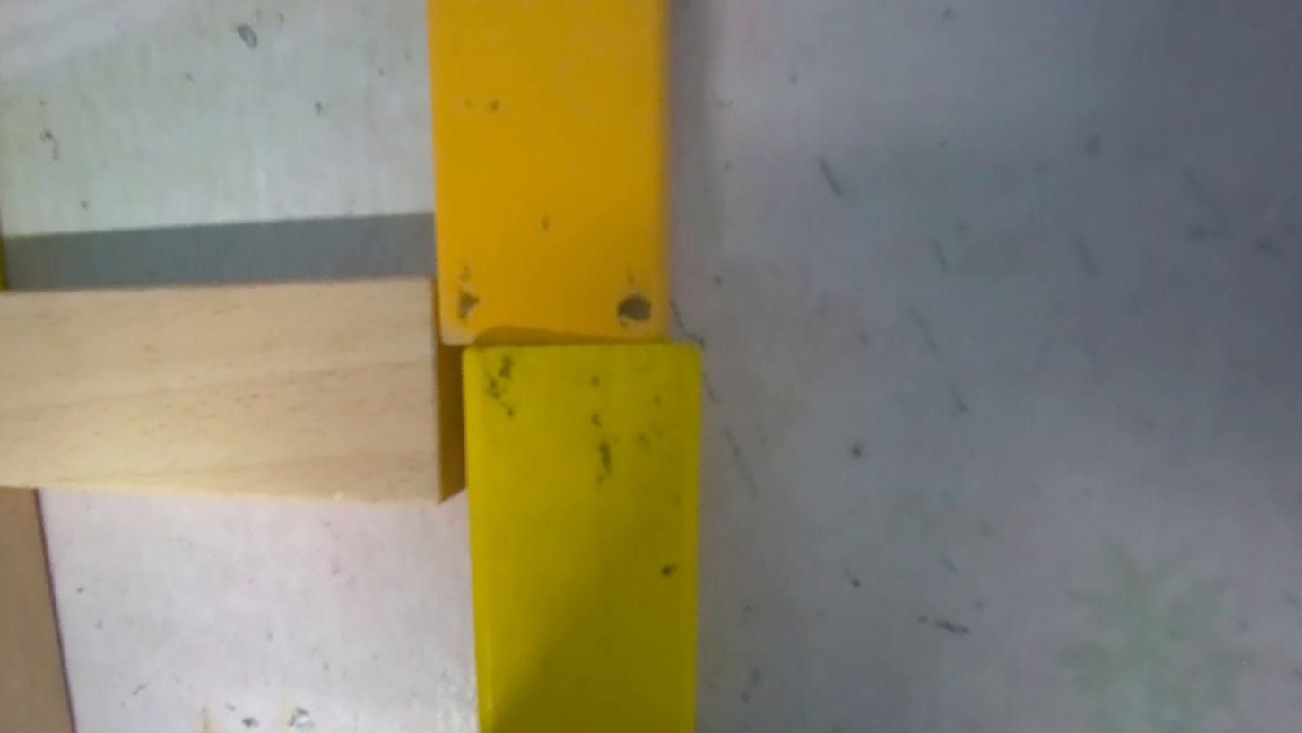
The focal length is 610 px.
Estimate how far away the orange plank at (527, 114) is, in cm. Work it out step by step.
Real size ≈ 2.9 cm
Edge pixels: (432, 114), (667, 114)
Apparent size = 667 − 432 = 235 px
Depth = focal length × real size / apparent size = 610 × 2.9 / 235 = 7.5 cm
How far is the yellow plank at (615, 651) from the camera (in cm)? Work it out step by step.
Real size ≈ 2.8 cm
Edge pixels: (475, 651), (696, 651)
Apparent size = 696 − 475 = 221 px
Depth = focal length × real size / apparent size = 610 × 2.8 / 221 = 7.7 cm
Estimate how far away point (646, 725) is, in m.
0.078
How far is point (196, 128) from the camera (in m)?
0.101
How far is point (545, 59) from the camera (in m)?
0.073
